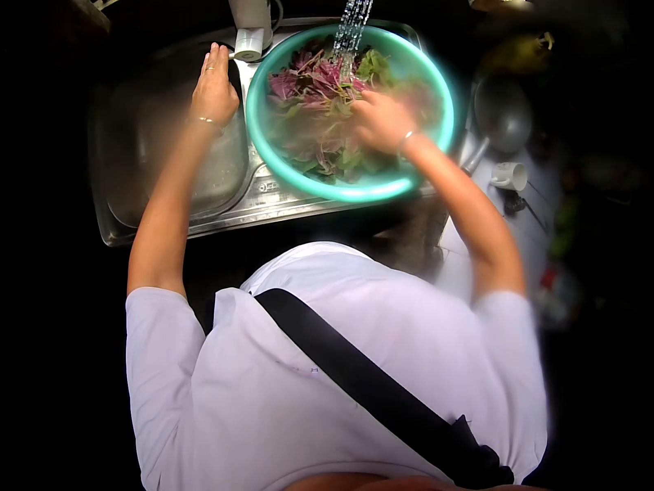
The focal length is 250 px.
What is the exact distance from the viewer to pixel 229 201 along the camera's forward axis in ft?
1.42

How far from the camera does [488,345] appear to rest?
0.17m

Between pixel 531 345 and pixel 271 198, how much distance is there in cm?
43.6

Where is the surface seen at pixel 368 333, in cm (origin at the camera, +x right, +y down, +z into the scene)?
(3.2, 6.8, 18.5)

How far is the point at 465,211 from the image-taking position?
290mm

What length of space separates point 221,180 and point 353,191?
360mm

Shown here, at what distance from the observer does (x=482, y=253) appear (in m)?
0.28

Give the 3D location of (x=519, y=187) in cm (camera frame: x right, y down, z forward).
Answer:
(48.1, -14.6, 48.2)

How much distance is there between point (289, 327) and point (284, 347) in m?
0.02

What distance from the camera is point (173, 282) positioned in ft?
0.84

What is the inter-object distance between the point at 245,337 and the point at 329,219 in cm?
118.4

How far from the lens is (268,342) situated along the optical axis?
6.92 inches

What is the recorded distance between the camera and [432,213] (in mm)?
606

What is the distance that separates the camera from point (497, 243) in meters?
0.27

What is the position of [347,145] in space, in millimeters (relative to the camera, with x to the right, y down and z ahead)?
(34, -172, 409)

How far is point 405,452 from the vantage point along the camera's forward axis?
10.8cm

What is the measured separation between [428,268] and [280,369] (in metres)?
0.52
